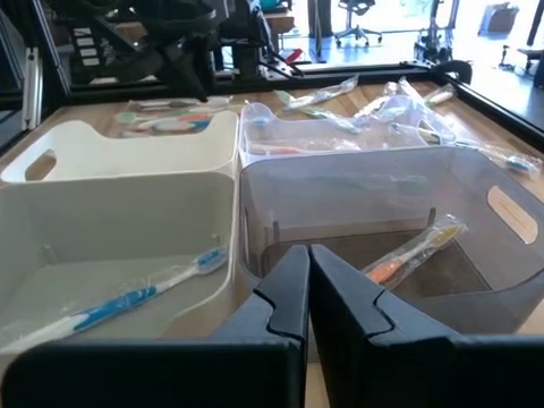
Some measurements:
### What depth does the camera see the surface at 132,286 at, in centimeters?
30.2 cm.

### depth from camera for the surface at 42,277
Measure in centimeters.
31.6 cm.

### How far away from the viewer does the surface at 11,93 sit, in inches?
28.5 in.

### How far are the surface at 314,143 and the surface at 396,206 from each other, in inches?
7.0 in.

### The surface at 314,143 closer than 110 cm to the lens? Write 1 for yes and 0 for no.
1

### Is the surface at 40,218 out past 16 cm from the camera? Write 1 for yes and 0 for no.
1

